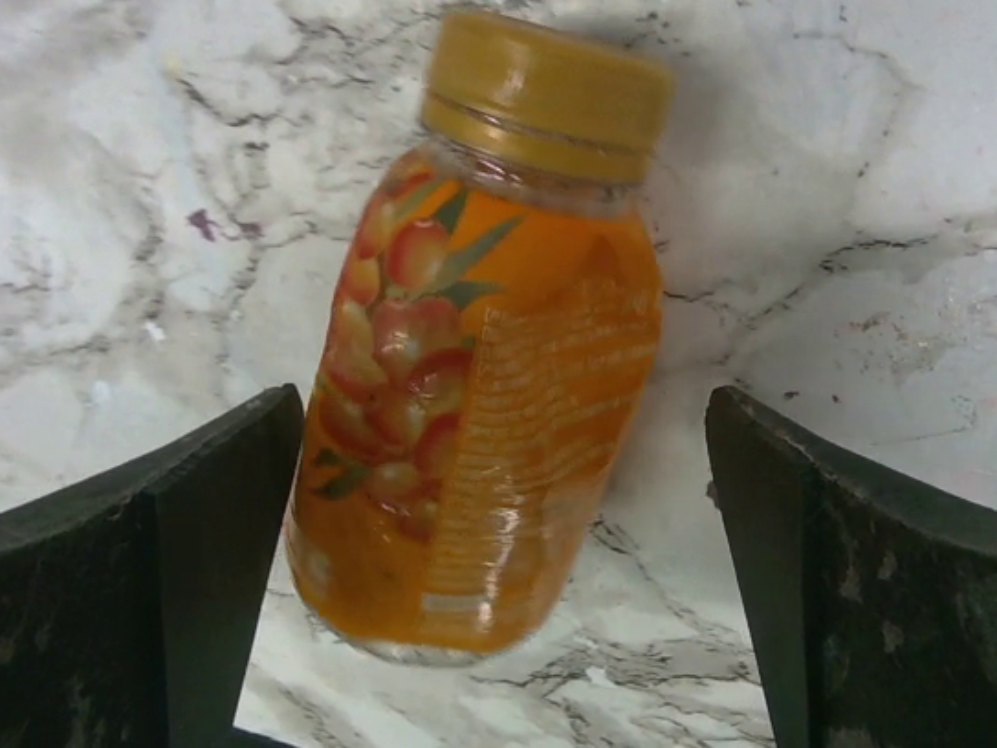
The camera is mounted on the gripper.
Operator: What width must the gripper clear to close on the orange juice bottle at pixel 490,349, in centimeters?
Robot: approximately 5.6 cm
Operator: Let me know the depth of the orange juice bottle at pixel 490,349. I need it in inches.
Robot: approximately 4.3 in
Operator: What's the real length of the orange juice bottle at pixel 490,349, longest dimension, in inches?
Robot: approximately 4.3 in
